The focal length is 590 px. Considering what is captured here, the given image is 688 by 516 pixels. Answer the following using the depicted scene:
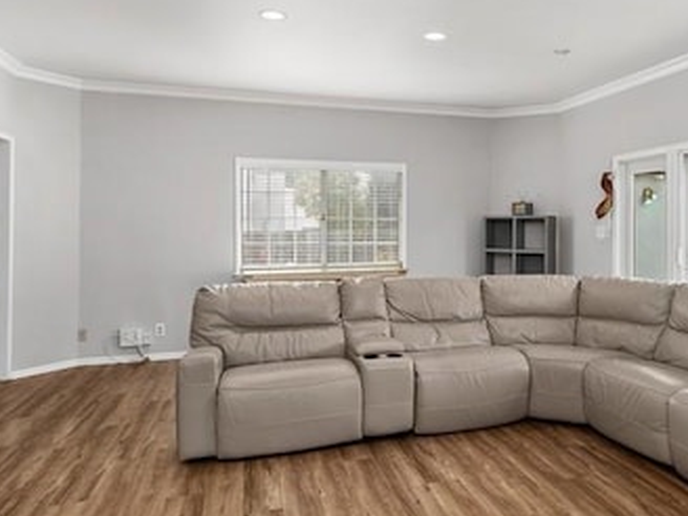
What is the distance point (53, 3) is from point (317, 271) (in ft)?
11.0

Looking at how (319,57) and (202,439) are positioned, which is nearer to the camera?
(202,439)

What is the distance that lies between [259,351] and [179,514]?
119 centimetres

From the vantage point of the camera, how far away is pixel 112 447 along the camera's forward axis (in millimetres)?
3889

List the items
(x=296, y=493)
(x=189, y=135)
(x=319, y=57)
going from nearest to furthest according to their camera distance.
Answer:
(x=296, y=493), (x=319, y=57), (x=189, y=135)

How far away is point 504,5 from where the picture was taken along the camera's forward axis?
3.43 m

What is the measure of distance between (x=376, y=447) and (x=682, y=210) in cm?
305

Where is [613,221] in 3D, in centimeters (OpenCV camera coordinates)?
(255, -34, 517)

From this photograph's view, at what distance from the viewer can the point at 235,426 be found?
3506mm

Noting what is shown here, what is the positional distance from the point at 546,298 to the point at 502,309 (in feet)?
1.17

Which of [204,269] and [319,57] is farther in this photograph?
[204,269]

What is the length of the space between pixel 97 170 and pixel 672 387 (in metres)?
5.34

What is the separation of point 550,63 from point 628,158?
115cm

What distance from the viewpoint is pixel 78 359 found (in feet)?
20.0

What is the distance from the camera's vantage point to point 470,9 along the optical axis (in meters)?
3.53

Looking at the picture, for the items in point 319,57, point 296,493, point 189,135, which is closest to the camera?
point 296,493

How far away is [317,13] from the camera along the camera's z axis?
148 inches

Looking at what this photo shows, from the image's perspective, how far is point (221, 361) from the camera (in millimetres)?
3746

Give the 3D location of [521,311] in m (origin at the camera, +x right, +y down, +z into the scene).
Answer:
(1.38, 0.41, 4.39)

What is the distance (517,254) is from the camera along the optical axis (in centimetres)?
624

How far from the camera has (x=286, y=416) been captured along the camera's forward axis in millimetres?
3540

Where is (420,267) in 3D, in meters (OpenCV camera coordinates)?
(0.90, 0.10, 6.58)
